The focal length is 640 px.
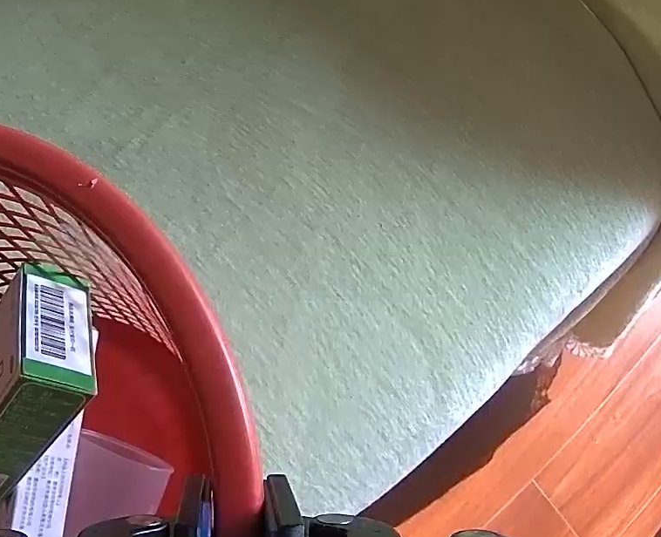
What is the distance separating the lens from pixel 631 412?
77.5cm

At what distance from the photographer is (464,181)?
383mm

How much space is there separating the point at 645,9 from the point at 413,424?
1.106ft

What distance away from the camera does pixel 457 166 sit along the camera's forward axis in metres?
0.385

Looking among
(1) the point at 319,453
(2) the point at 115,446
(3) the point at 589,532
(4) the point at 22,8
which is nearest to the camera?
(2) the point at 115,446

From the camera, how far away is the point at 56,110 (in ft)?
1.202

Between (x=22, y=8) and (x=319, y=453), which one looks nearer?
(x=319, y=453)

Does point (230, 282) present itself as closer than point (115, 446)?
No

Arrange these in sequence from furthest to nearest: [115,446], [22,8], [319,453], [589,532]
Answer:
[589,532] > [22,8] > [319,453] > [115,446]

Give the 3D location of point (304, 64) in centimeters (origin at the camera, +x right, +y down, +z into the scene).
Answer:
(-1.3, -12.7, 39.1)

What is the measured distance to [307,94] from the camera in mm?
384

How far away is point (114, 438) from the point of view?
25.5cm

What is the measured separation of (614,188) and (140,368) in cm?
32.3

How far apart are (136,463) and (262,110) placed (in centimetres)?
21.9

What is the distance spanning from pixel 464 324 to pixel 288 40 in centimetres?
20.3

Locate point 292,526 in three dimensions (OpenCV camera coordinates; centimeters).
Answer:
(-0.5, 4.2, 10.1)

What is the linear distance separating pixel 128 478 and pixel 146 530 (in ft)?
0.562

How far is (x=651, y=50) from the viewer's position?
0.425 m

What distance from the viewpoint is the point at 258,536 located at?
116 millimetres

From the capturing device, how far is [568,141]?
1.332 ft

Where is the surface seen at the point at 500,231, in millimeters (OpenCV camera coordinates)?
(101, -23, 379)

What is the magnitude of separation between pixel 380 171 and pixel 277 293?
0.094 m

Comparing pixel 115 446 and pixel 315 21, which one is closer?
pixel 115 446
